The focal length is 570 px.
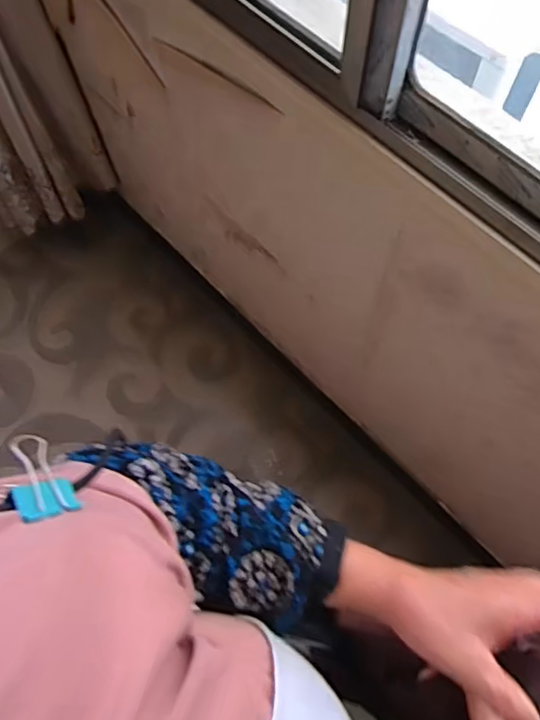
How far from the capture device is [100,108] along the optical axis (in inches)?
51.46

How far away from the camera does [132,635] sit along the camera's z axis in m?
0.20

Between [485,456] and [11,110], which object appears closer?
[485,456]

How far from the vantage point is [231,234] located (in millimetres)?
1224

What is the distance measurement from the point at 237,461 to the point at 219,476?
3.433 feet

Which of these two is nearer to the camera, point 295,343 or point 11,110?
point 11,110

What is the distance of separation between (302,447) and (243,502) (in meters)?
1.07

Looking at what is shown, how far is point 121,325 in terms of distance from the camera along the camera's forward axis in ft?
5.33

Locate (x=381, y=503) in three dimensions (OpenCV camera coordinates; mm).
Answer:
(274, 350, 1381)

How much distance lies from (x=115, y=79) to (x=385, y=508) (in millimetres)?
1125

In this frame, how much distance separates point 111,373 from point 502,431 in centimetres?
104.8

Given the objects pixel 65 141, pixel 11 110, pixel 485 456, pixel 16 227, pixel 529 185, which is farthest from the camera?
pixel 16 227

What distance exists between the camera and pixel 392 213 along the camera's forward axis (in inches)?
28.15

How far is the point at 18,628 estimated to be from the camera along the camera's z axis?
0.17 meters

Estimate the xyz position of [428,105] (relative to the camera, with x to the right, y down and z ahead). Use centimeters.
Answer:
(18.3, -29.2, 63.4)

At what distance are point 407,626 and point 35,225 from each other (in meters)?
1.50

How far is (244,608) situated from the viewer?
1.334ft

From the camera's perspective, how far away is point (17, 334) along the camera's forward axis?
1.65 metres

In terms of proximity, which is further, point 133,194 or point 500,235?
point 133,194

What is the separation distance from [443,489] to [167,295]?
91.6 cm

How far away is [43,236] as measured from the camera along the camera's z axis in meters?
1.69

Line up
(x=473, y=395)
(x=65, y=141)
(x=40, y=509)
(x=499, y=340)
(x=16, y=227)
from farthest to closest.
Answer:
(x=16, y=227)
(x=65, y=141)
(x=473, y=395)
(x=499, y=340)
(x=40, y=509)

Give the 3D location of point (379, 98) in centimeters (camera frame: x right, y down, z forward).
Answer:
(12.4, -29.5, 62.6)
